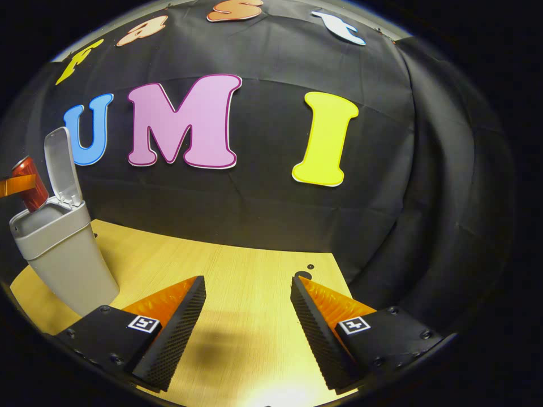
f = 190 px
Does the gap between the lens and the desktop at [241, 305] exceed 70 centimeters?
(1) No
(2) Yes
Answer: 1
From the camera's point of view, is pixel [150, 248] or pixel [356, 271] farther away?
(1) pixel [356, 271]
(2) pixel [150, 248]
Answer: 1
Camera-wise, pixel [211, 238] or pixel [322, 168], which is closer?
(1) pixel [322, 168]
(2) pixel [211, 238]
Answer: 1
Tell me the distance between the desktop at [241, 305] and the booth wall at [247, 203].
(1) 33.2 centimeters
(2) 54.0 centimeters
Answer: 1
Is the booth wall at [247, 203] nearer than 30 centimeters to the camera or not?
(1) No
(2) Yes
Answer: 1
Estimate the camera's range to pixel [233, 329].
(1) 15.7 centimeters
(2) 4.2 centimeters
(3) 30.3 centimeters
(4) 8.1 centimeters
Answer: 3
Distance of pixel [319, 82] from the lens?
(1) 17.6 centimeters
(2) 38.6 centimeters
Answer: 2
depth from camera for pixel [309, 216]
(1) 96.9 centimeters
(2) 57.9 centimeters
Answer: 2
